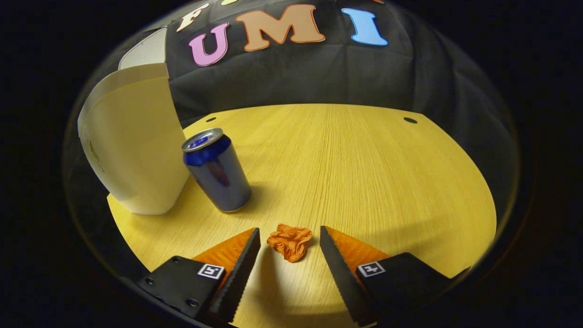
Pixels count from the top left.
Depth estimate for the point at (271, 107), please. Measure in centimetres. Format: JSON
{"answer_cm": 62.4}
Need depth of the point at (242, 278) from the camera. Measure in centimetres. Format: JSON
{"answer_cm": 7.2}
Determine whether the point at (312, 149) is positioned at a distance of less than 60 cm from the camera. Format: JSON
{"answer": true}
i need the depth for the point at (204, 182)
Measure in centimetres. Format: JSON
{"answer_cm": 15.0}
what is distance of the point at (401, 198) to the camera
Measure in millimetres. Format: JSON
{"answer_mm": 171}
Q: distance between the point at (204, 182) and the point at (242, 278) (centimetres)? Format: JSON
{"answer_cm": 11.9}
